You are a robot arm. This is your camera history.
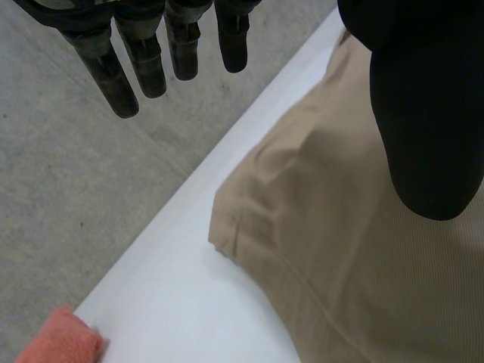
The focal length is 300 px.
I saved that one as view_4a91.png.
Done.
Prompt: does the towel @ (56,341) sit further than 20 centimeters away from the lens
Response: yep

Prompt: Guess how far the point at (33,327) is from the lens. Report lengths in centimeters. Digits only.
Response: 54.5

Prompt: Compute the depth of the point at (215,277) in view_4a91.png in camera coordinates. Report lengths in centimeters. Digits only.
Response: 27.9

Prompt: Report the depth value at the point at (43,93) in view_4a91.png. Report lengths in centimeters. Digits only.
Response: 53.5

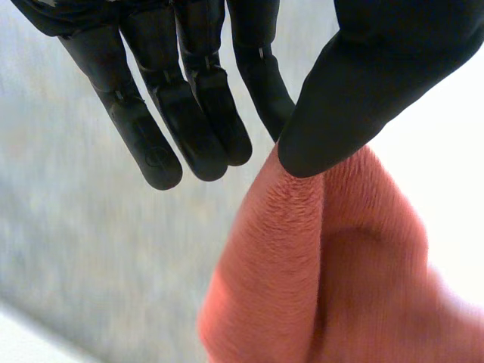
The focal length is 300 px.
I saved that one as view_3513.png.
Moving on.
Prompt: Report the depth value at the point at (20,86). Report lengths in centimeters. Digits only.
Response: 41.9

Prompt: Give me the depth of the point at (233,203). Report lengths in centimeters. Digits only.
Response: 47.9

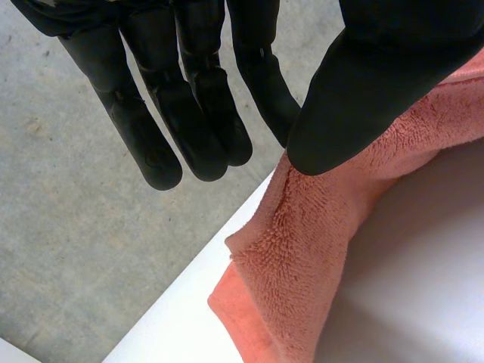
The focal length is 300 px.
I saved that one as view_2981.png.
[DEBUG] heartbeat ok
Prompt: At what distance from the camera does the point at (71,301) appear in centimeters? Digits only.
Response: 58.6

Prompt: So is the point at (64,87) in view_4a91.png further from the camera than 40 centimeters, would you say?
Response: yep

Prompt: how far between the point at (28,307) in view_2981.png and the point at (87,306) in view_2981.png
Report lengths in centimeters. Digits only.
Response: 10.2

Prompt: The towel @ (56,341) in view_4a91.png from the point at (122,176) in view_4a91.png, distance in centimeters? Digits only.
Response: 34.6

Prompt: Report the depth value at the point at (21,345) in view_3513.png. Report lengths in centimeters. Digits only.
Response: 36.2

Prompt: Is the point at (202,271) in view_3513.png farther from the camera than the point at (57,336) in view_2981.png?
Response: nope

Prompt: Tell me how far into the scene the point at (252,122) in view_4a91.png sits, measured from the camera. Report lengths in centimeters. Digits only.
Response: 58.0

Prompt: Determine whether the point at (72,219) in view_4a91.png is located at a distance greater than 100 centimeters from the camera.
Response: nope

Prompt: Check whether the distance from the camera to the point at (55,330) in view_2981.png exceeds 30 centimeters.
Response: yep

